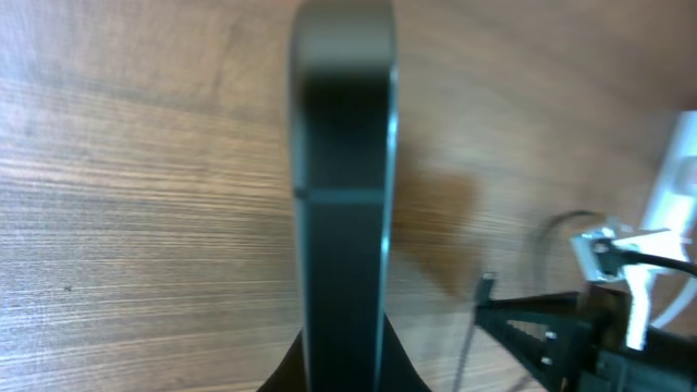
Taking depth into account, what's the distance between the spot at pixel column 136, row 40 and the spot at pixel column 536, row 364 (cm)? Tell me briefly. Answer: Looks like 32.8 centimetres.
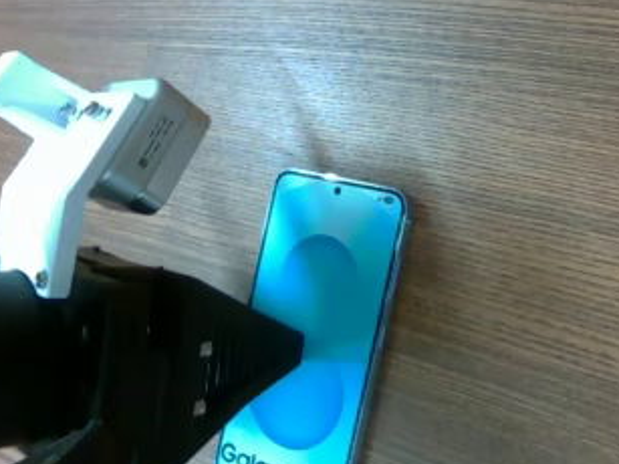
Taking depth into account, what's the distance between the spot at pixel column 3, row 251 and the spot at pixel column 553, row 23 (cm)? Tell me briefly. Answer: Looks like 21.9 centimetres.
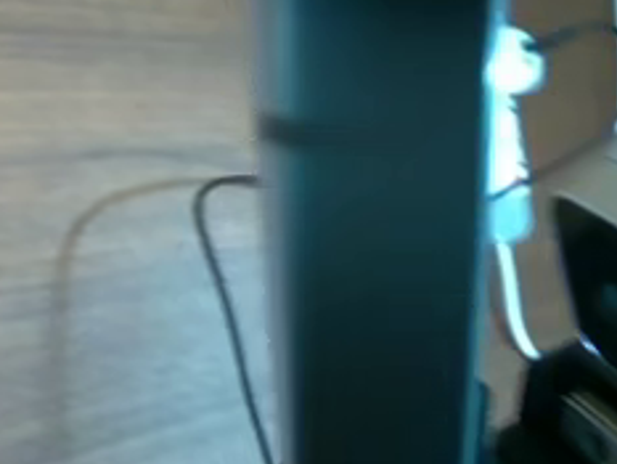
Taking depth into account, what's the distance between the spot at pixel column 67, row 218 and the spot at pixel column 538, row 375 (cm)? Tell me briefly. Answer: Looks like 28.0 centimetres.
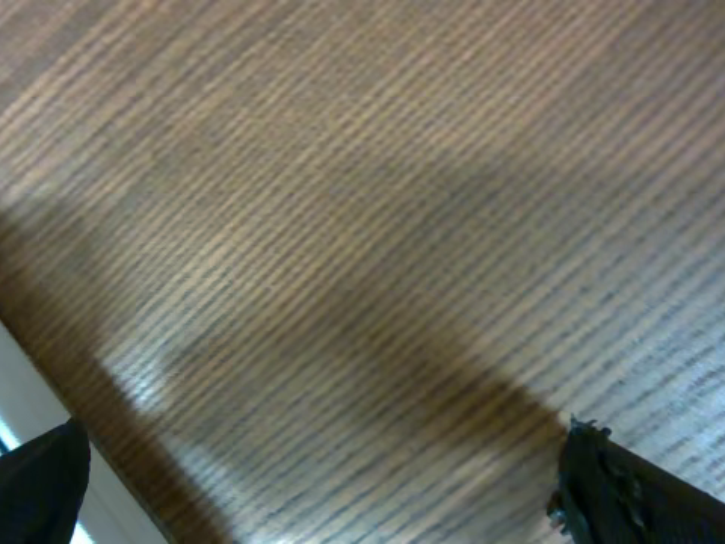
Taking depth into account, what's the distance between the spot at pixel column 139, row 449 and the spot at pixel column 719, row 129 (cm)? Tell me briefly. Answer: Looks like 13.9 centimetres.
